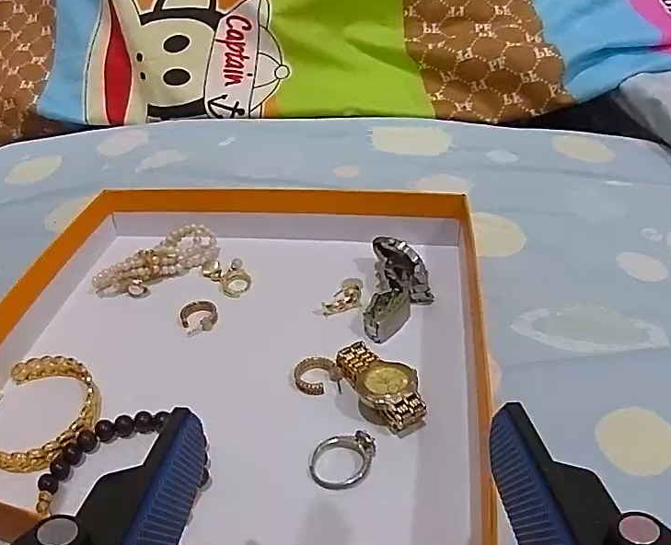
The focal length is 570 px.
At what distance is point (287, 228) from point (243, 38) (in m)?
0.33

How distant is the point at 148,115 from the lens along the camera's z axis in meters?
0.54

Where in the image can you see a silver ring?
(339, 459)

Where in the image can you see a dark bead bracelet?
(100, 434)

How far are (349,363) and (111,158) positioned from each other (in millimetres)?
307

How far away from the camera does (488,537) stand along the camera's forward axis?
0.15 metres

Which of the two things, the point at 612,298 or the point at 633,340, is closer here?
the point at 633,340

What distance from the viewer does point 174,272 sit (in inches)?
11.56

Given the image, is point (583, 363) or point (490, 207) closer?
point (583, 363)

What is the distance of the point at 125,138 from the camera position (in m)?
0.46

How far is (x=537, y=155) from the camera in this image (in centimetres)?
40.4

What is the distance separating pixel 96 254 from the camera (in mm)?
304

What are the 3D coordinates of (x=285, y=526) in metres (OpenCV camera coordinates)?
(-0.016, 0.082, 0.171)

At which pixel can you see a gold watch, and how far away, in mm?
(390, 385), 204 mm

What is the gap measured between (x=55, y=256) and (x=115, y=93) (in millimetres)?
334

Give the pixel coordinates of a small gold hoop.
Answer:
[193, 314]

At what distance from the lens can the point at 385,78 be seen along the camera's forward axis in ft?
1.79

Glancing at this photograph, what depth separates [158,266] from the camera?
0.936ft

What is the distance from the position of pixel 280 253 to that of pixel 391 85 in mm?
308

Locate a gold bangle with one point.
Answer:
(49, 412)

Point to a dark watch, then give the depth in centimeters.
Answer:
[398,279], 26.2 centimeters

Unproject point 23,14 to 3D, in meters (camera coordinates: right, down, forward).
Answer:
(-0.376, -0.311, 0.562)

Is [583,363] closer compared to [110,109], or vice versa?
[583,363]
